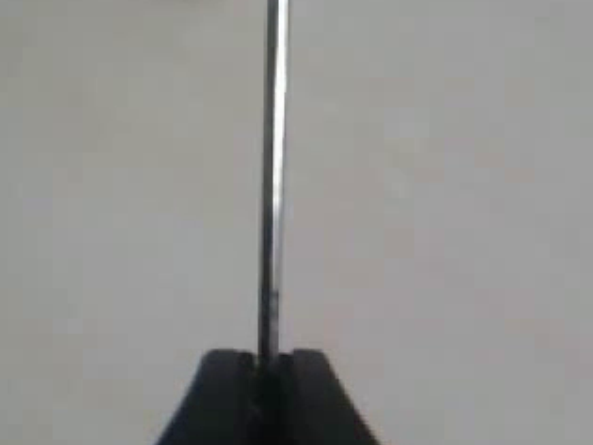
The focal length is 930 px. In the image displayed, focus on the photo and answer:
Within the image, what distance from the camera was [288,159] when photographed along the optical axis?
13.51 inches

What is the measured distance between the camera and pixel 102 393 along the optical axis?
1.091 feet

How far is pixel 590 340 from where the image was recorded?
33.0 centimetres

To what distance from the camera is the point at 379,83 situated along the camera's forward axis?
1.138 feet

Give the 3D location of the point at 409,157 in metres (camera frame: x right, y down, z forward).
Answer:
(0.042, -0.024, 0.342)

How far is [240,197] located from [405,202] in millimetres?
61

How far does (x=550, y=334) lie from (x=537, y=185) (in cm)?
5.3

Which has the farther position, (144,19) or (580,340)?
(144,19)

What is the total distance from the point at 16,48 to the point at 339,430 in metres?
0.296

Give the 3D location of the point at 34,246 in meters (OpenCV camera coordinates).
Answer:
(-0.097, 0.009, 0.342)

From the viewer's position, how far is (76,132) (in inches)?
13.70

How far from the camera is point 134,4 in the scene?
35.6 cm

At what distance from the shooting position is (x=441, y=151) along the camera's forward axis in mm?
342

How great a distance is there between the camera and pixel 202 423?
9.7 centimetres

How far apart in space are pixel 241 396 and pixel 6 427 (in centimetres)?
25.4

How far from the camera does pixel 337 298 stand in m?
0.335

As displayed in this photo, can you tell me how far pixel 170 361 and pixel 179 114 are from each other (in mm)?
91

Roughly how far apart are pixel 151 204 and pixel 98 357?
58 mm

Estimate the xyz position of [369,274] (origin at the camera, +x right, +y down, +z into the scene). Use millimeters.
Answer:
(26, 18, 336)

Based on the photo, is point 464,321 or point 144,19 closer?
point 464,321
